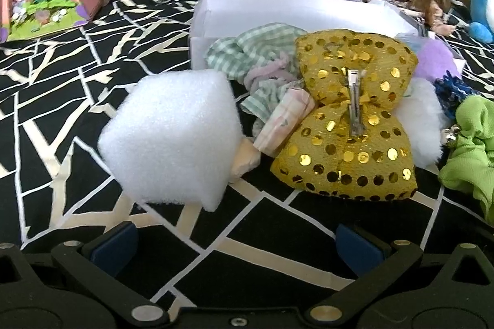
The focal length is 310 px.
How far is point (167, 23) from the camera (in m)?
0.39
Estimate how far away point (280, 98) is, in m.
0.19
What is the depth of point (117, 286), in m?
0.07
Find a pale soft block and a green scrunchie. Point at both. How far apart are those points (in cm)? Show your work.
Pale soft block: pixel (171, 142), depth: about 13.4 cm
Green scrunchie: pixel (479, 166), depth: about 15.1 cm
Difference in the image plane: about 18.7 cm
Depth difference = 15.1 - 13.4 = 1.7 cm
Total distance = sqrt(difference in the image plane^2 + depth difference^2) = sqrt(18.7^2 + 1.7^2) = 18.8 cm
